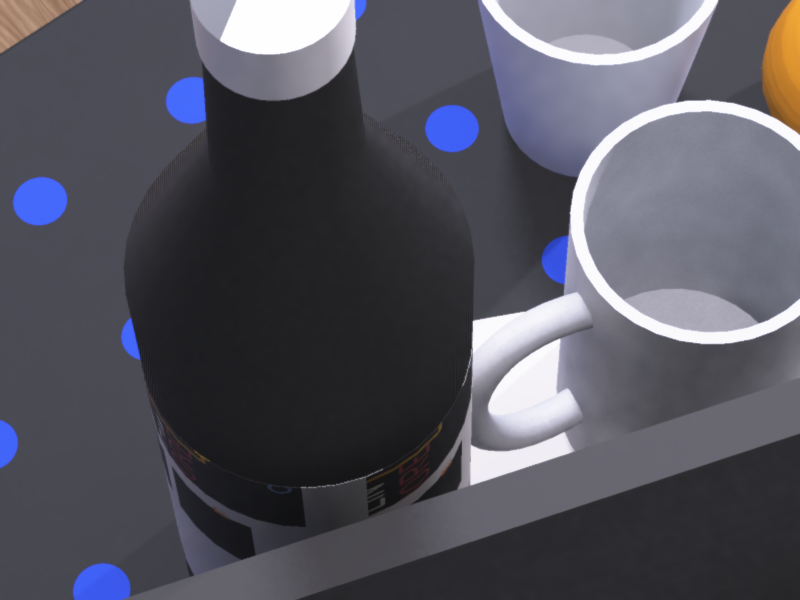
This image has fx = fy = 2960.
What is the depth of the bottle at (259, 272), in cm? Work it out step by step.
Real span ≈ 7.5 cm
Edge pixels: (127, 302), (468, 225)
Apparent span = √((468 - 127)² + (302 - 225)²) = 350 px
Depth = focal length × real span / apparent span = 2960 × 7.5 / 350 = 63.4 cm
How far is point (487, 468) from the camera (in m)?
0.820
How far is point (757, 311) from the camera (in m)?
0.829
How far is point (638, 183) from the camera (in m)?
0.774
